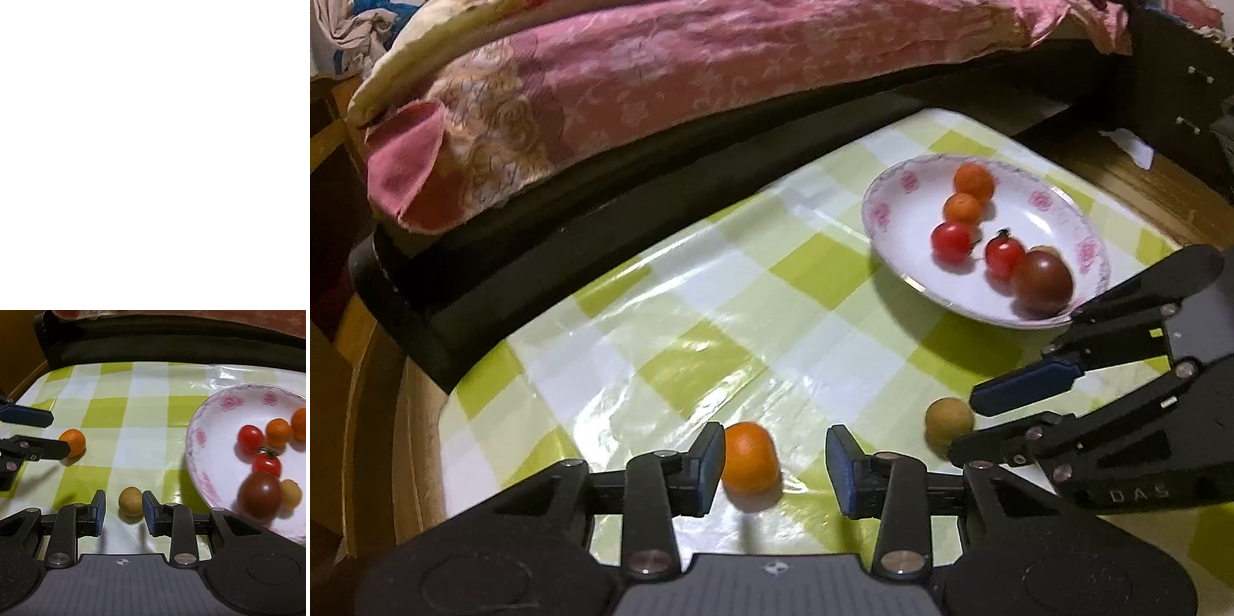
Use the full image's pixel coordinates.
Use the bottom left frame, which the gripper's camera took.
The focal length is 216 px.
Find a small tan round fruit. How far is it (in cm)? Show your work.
Location: (130, 501)
Opposite edges: (130, 486), (130, 517)
Size in pixels = 517 - 486 = 31 px
True size ≈ 2.8 cm
Depth = focal length · true size / size in pixels = 216 · 2.8 / 31 = 19.5 cm
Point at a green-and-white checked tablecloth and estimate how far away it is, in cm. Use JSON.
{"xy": [137, 401], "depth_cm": 29.3}
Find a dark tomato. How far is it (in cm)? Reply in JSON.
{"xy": [259, 494], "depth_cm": 13.3}
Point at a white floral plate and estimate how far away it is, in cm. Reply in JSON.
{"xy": [218, 401], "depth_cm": 22.3}
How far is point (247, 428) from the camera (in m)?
0.190
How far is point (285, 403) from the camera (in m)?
0.203
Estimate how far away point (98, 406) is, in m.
0.303
